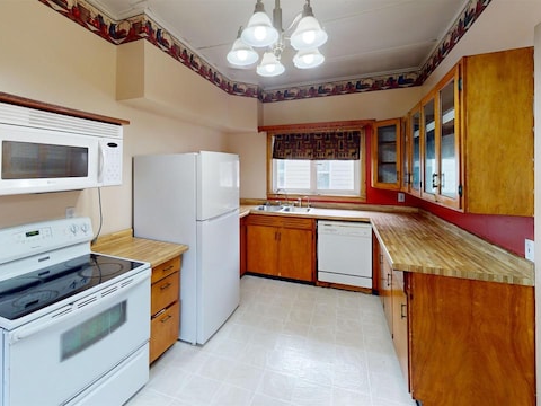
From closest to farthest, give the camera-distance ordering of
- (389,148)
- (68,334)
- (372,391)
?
1. (68,334)
2. (372,391)
3. (389,148)

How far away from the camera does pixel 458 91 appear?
1.66 m

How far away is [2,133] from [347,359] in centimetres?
258

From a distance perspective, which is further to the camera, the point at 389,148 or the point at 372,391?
the point at 389,148

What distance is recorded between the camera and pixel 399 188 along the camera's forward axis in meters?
3.26

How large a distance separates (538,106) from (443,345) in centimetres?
129

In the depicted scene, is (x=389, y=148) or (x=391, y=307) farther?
(x=389, y=148)

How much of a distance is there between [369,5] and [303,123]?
6.08 ft

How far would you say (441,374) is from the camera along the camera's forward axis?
65.5 inches

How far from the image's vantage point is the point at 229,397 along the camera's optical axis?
1787 mm

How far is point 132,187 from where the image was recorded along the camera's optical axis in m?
2.43

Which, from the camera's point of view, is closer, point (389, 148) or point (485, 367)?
point (485, 367)

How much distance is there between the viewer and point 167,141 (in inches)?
112

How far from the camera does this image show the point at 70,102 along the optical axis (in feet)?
6.04

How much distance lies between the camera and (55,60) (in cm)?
175

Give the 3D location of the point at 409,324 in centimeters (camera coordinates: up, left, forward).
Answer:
(-71, -80, 173)

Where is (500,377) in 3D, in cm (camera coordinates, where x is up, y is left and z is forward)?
(-90, -118, 157)

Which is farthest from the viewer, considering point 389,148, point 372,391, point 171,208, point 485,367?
point 389,148

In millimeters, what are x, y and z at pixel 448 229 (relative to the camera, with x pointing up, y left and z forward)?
(-236, -1566, 2662)

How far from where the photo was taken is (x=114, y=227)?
7.40 feet

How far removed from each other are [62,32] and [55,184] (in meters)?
1.16

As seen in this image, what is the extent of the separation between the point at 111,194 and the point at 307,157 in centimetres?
266

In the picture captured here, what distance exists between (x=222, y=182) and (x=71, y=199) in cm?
120
